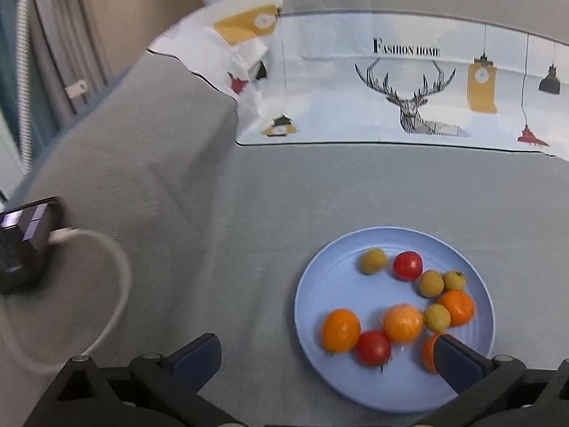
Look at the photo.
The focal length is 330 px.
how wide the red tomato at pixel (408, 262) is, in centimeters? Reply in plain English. For the red tomato at pixel (408, 262), the width is 3.0 cm.
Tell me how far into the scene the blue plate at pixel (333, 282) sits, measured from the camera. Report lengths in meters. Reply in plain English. The camera is separated from the blue plate at pixel (333, 282) by 0.328 m.
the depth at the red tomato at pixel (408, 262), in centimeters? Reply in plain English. The range from the camera to the red tomato at pixel (408, 262) is 32.4 cm.
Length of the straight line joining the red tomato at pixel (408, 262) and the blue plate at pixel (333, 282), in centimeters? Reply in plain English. The red tomato at pixel (408, 262) and the blue plate at pixel (333, 282) are 7.9 cm apart.
